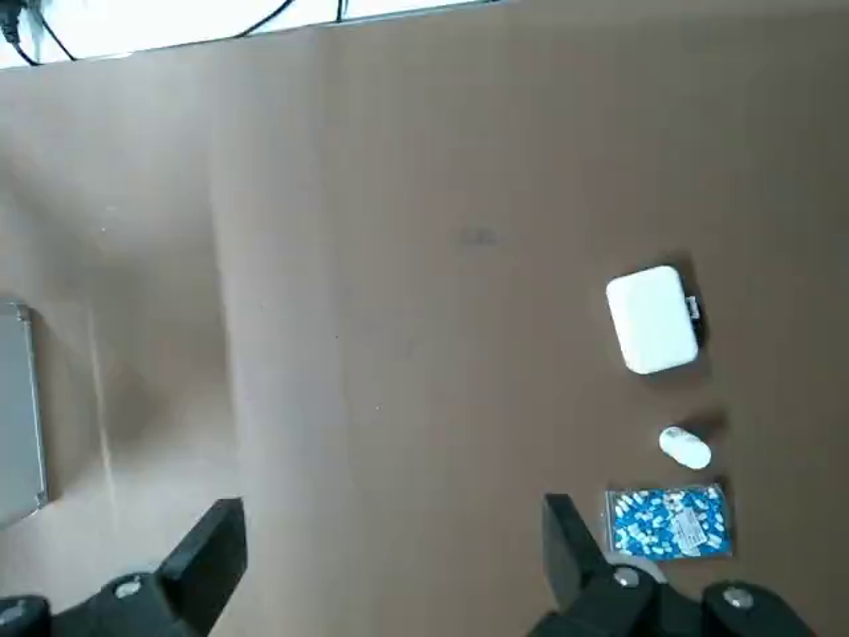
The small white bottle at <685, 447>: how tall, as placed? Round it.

6 cm.

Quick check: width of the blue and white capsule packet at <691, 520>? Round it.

8 cm.

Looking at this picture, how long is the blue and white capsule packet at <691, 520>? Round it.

14 cm.

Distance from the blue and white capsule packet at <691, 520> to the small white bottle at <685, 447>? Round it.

10 cm.

